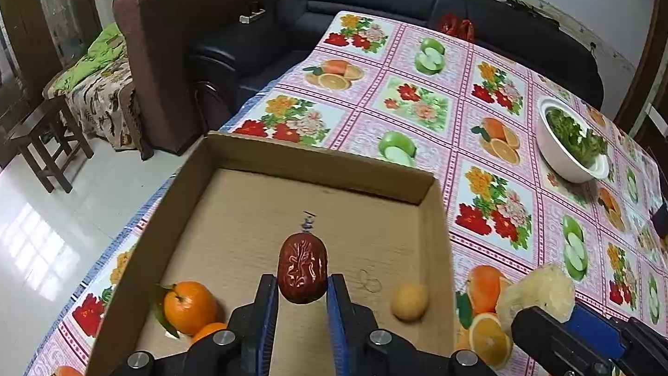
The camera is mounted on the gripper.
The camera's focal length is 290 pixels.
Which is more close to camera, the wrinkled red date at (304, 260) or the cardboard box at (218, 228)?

The wrinkled red date, it seems.

